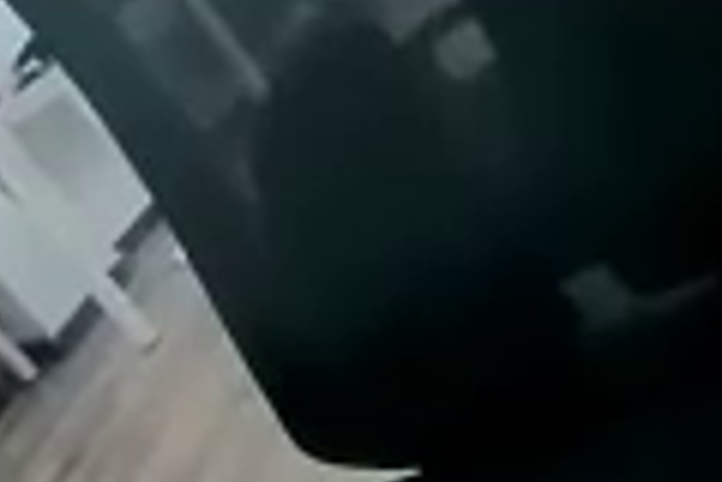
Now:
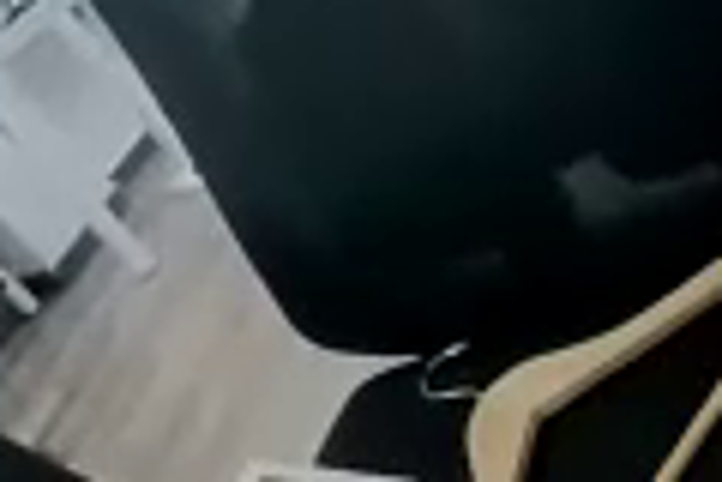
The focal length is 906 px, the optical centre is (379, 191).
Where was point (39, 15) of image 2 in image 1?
[50, 84]
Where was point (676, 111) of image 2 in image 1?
[682, 218]
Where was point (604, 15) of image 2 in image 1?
[612, 122]
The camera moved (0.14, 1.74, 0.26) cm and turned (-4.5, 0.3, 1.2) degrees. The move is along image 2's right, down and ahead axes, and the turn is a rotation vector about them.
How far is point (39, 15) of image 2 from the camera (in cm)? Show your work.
Match in image 1: (50, 84)
Lens distortion: too large to triangulate
Depth ≈ 280.7 cm
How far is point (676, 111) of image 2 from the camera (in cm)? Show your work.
Match in image 1: (682, 218)
Lens distortion: too large to triangulate
Depth ≈ 49.6 cm
